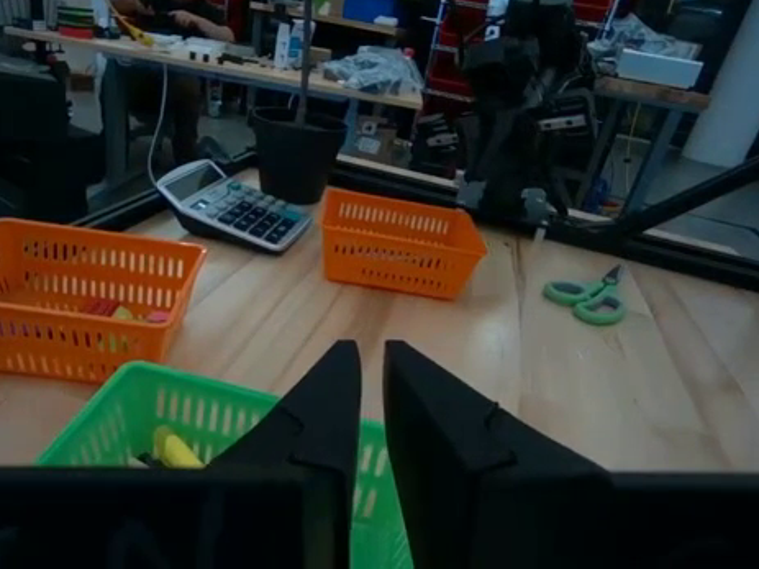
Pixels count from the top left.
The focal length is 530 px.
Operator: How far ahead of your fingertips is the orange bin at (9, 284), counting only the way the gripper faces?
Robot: About 25.6 centimeters.
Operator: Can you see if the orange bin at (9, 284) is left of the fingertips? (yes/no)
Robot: Yes.
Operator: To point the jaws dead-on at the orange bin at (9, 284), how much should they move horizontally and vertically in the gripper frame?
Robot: 24.2 centimeters to the left, 7.8 centimeters down.
